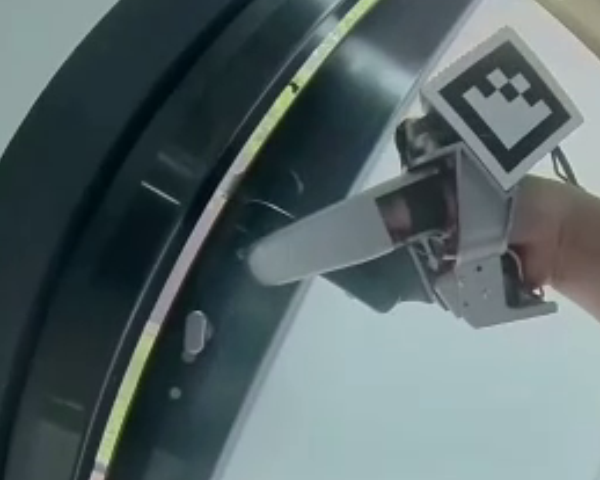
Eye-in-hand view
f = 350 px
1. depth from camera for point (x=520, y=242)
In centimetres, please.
17.6 centimetres
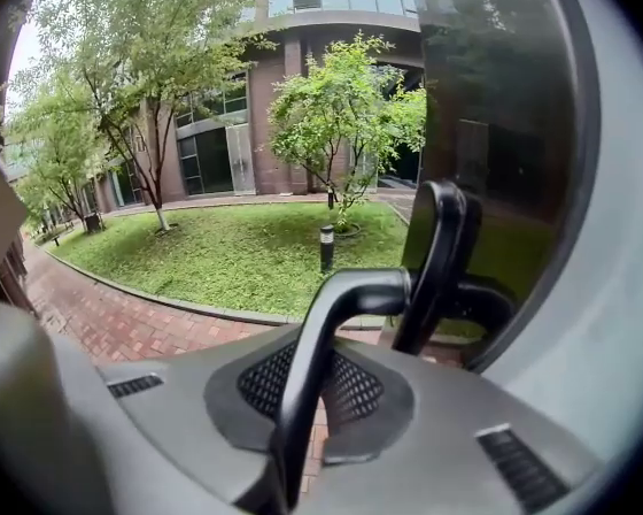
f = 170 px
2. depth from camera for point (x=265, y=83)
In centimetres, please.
369.1 centimetres
